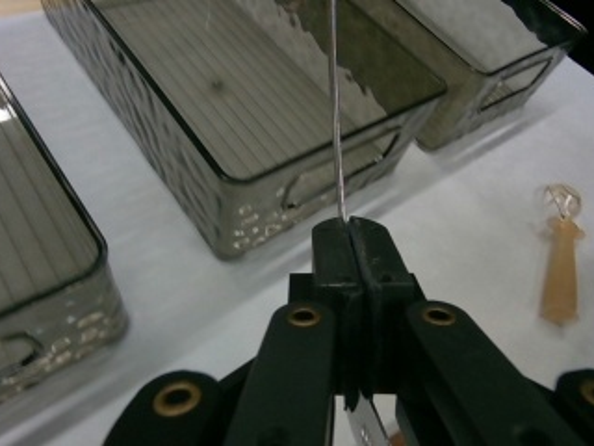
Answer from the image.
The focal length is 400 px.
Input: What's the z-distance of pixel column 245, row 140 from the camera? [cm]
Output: 28.2 centimeters
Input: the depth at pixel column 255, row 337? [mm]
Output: 212 millimeters
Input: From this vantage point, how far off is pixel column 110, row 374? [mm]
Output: 190 millimeters
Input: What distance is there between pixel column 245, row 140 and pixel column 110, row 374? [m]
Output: 0.166 meters
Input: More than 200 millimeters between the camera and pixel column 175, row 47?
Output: Yes
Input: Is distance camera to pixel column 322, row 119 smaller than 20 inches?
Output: Yes
